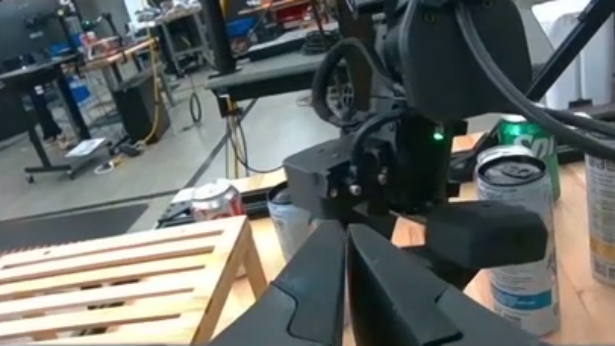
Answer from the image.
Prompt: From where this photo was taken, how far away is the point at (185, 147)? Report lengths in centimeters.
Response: 412.5 centimetres

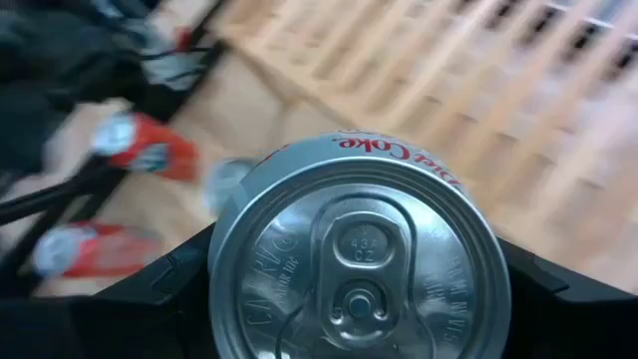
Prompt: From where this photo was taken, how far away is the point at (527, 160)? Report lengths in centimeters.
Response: 35.2 centimetres

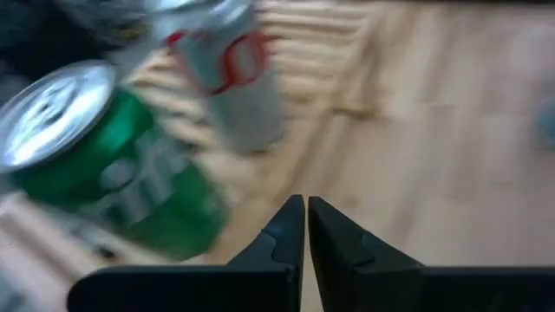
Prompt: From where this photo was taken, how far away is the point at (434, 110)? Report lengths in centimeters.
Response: 42.5 centimetres

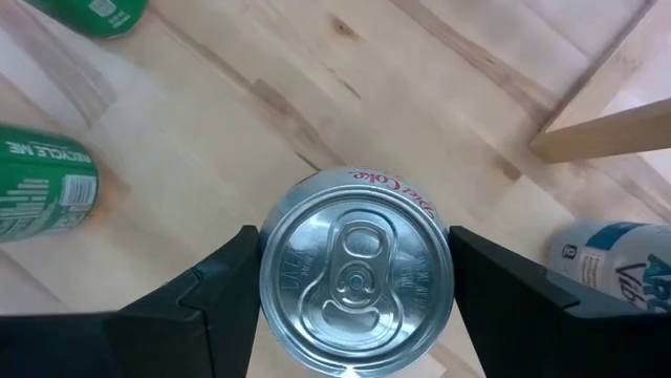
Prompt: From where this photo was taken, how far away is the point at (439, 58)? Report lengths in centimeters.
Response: 22.7 centimetres

